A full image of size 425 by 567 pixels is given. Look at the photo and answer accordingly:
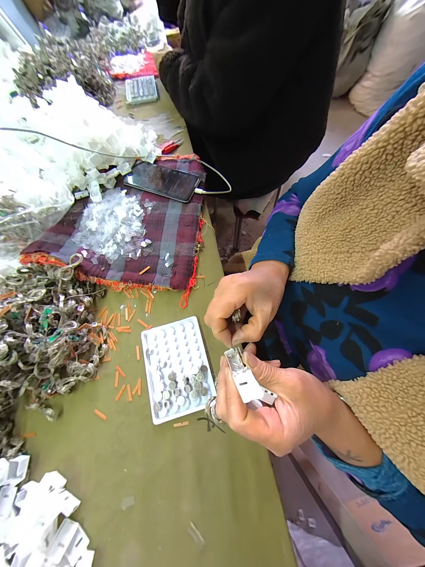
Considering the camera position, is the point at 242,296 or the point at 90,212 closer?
the point at 242,296

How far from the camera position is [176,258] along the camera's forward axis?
0.33 m

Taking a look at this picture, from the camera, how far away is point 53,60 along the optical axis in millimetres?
491

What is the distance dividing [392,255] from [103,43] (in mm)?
1166

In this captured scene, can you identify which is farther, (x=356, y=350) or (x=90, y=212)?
(x=90, y=212)

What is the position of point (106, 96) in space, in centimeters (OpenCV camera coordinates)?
(-34.4, -60.5, 58.0)

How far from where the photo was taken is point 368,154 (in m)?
0.16

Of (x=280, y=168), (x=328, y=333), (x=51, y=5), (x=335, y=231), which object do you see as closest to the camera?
(x=335, y=231)

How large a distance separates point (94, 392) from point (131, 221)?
0.30m

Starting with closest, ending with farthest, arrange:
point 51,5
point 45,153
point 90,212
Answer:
point 90,212 → point 45,153 → point 51,5

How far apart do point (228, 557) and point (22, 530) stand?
24.1cm

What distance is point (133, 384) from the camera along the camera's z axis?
273 mm

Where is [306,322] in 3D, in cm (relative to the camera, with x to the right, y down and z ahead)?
(13.5, 5.5, 25.7)

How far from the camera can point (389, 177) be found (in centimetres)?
16.3

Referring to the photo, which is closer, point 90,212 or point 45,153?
point 90,212

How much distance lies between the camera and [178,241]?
0.34 m

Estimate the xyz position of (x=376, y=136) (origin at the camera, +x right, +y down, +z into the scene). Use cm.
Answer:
(14.2, -12.7, 15.5)

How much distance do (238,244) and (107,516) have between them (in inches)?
44.46

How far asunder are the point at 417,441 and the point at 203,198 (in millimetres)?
440

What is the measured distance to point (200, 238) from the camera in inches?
13.97

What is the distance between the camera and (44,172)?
16.99 inches

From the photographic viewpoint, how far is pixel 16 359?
251mm

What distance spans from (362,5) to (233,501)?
2.79 m
